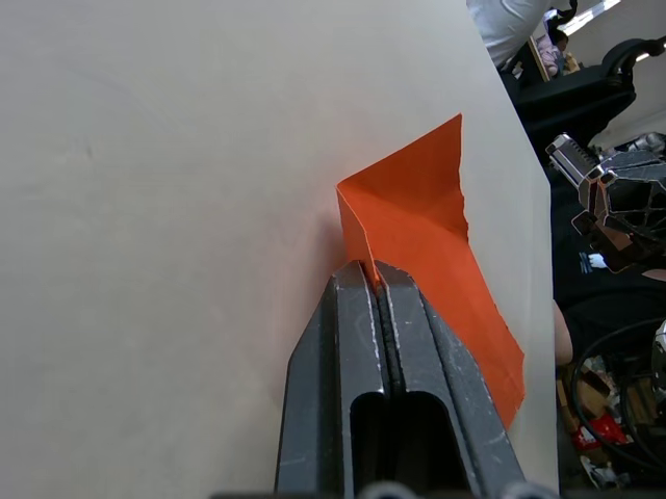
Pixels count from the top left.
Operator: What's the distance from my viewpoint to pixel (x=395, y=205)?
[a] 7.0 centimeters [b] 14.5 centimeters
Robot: [b]
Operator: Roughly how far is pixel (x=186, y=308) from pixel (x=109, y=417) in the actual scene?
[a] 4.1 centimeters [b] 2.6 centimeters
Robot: [b]
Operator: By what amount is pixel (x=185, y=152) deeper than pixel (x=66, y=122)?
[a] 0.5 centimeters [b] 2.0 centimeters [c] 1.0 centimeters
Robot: [b]
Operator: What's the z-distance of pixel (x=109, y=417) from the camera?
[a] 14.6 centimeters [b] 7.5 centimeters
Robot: [b]
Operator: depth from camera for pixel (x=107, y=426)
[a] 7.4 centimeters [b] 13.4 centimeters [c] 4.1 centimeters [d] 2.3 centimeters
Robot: [a]
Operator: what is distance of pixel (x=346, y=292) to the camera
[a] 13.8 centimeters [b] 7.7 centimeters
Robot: [b]
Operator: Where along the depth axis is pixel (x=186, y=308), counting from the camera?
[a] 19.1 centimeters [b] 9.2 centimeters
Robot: [b]
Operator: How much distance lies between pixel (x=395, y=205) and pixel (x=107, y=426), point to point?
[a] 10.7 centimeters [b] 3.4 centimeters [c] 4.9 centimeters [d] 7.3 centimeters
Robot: [a]
